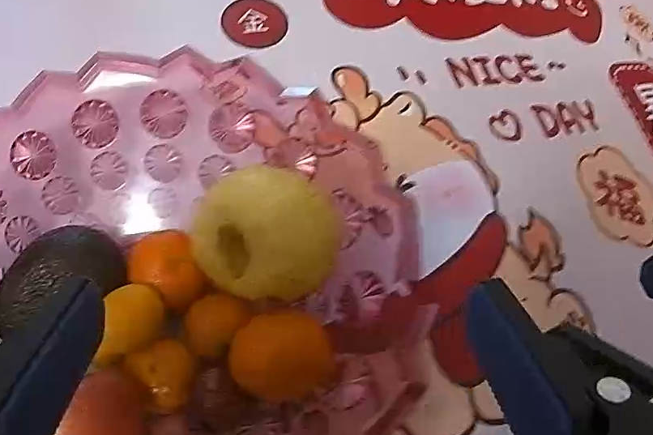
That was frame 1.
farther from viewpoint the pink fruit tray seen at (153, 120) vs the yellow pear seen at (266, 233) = the pink fruit tray
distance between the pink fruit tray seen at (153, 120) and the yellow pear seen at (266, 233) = 12 cm
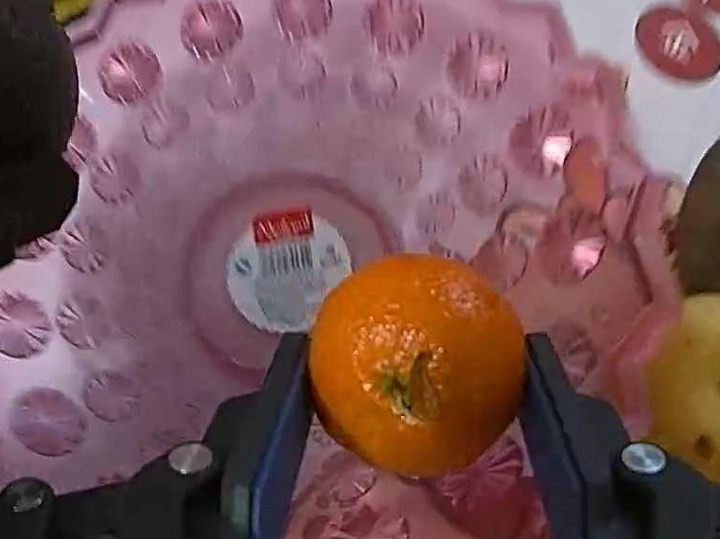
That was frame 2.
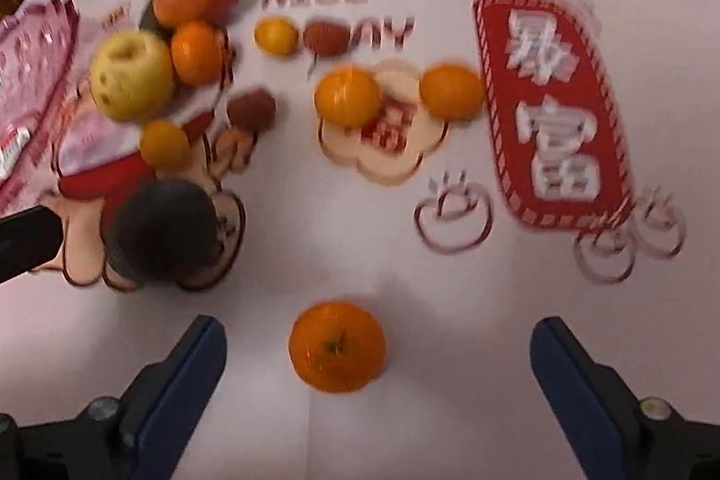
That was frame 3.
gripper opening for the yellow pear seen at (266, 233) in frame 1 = 7 cm
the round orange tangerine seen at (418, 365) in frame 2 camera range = 10 cm
